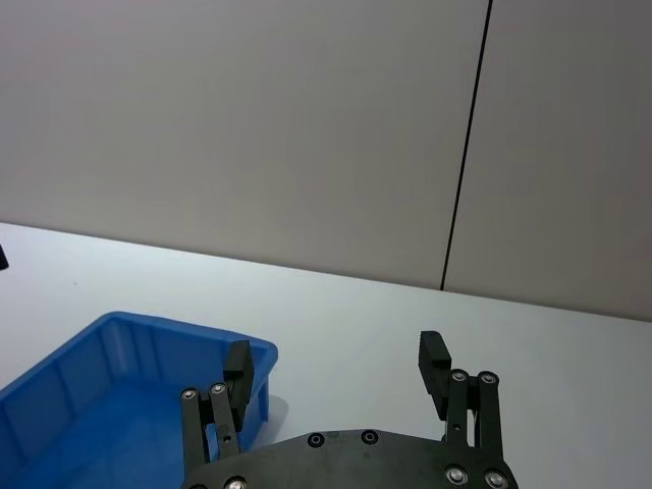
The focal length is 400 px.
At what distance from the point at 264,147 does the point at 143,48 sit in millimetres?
214

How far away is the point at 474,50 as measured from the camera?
1.473 ft

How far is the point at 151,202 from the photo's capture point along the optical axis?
646mm

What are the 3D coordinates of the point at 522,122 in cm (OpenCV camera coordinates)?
(23.0, -14.2, 46.3)

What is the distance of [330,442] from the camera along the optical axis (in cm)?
10.2

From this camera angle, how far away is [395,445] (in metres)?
0.100

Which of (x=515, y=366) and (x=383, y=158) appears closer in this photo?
(x=515, y=366)

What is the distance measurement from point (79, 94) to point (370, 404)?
0.596 m

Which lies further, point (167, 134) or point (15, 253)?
point (15, 253)

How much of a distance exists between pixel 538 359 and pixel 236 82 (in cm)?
50.7

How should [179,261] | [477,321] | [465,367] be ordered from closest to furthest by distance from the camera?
[465,367] → [477,321] → [179,261]

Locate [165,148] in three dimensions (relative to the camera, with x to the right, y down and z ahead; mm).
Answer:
(-238, -145, 598)

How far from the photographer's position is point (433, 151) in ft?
1.656

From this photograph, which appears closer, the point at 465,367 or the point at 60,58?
the point at 465,367

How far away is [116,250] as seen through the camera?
65.3 cm

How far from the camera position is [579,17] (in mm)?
409

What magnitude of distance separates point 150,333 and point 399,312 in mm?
303

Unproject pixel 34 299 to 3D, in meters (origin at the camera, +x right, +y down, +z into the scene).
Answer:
(-0.384, 0.071, 0.526)

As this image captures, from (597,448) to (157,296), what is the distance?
515mm

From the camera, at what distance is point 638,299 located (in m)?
0.503

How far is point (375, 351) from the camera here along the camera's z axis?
1.502 ft

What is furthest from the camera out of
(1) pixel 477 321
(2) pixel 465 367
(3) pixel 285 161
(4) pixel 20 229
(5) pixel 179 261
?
(4) pixel 20 229

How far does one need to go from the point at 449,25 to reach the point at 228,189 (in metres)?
0.363
